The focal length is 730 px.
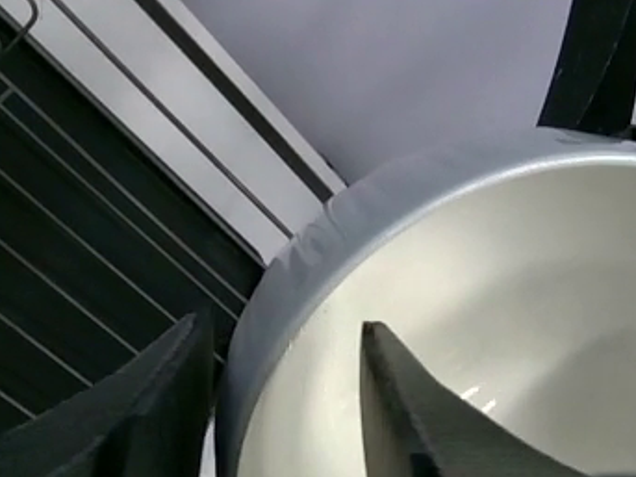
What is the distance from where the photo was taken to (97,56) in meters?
0.407

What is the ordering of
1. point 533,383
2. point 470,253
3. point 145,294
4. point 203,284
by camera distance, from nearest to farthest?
point 470,253 → point 533,383 → point 145,294 → point 203,284

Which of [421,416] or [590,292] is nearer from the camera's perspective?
[421,416]

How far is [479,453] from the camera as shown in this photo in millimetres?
80

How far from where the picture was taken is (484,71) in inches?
24.15

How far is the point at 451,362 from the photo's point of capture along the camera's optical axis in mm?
161

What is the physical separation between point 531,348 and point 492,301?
0.055 feet

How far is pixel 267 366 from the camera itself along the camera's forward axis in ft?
0.363

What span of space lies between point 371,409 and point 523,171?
0.145 feet

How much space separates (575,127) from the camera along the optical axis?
0.653 ft

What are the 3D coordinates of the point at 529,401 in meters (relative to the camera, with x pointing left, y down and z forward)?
(-0.049, 0.038, 0.166)

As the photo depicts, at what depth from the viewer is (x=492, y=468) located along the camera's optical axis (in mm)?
74

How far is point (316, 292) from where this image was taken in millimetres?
110

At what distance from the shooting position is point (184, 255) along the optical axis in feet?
1.407

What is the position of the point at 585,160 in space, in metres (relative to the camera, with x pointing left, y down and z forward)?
(-0.040, -0.012, 0.109)

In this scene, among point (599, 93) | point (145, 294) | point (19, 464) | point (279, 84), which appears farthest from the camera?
point (279, 84)

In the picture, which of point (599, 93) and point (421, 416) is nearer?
point (421, 416)

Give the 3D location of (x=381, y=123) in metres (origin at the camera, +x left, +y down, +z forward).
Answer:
(-0.058, -0.107, 0.677)

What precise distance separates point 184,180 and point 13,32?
12.5 centimetres

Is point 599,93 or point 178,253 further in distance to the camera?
point 178,253

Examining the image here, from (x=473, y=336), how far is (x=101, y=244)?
0.895ft

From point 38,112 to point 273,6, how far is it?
0.286m

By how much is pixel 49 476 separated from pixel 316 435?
83mm
